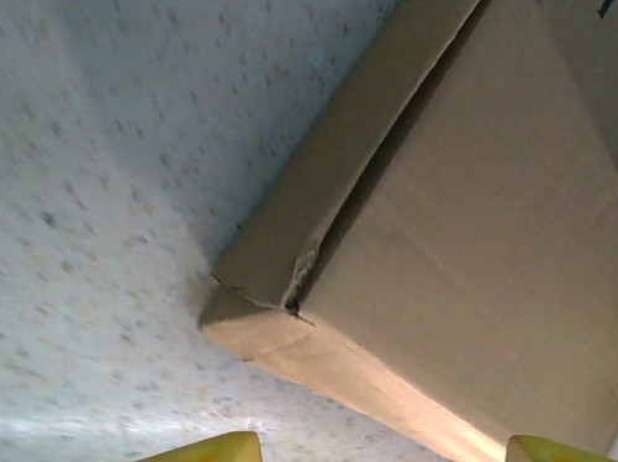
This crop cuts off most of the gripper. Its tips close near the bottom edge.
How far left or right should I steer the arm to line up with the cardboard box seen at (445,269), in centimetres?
2.3 cm to the right

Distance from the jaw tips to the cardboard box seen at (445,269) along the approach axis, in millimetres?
~99 mm

